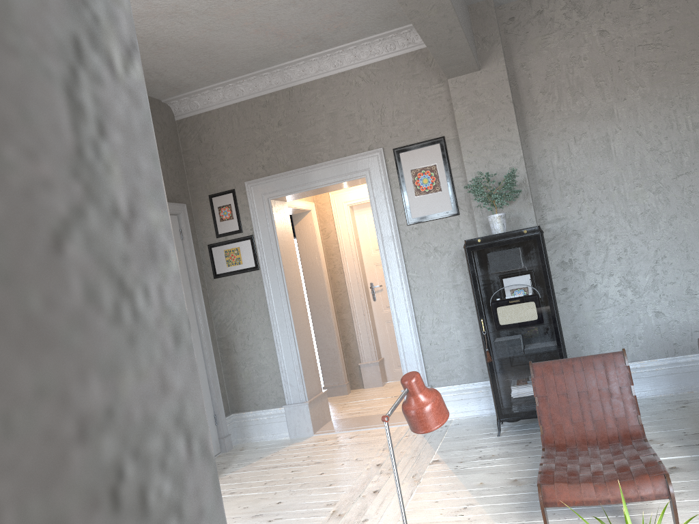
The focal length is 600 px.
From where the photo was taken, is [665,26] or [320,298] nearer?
[665,26]

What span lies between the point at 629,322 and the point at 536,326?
929mm

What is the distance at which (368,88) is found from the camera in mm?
5264

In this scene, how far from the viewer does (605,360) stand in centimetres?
319

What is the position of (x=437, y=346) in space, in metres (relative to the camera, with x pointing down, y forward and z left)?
(0.72, 5.18, -0.53)

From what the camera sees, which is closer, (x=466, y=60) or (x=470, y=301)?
(x=466, y=60)

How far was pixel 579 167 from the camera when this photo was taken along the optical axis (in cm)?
481

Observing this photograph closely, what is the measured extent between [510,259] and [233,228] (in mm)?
2671

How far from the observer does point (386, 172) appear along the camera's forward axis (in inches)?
206

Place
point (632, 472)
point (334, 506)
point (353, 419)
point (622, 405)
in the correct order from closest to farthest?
1. point (632, 472)
2. point (622, 405)
3. point (334, 506)
4. point (353, 419)

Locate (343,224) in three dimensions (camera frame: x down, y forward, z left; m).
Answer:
(-0.46, 7.27, 0.38)

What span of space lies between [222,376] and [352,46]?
10.7ft

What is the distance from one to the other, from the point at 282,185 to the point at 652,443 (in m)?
3.60

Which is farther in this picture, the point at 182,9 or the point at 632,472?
the point at 182,9

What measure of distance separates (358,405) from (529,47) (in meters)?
3.86

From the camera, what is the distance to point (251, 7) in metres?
4.14

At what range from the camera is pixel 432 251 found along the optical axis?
5160mm

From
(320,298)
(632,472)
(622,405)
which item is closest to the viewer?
(632,472)

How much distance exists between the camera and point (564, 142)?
483 centimetres

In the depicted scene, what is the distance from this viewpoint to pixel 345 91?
17.5 feet

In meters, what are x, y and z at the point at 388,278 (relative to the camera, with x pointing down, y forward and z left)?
(0.15, 5.26, -0.11)

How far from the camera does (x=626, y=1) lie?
15.3 ft

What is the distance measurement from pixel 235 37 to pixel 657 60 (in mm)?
3214
